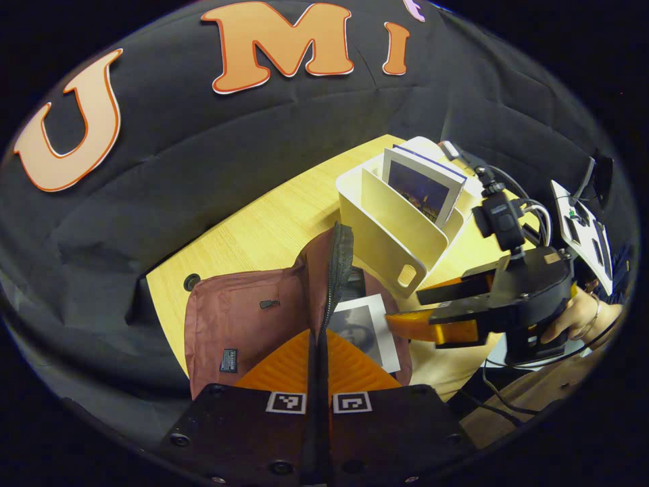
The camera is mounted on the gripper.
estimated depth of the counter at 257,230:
0.57 m
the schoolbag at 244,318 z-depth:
0.33 m
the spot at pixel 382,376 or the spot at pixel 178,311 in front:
the spot at pixel 382,376
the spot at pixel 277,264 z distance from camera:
0.51 m
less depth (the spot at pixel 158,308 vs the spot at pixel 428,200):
the spot at pixel 428,200
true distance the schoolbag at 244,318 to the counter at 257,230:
0.31 m
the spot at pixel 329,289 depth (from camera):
0.15 m
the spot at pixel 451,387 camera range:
0.29 m
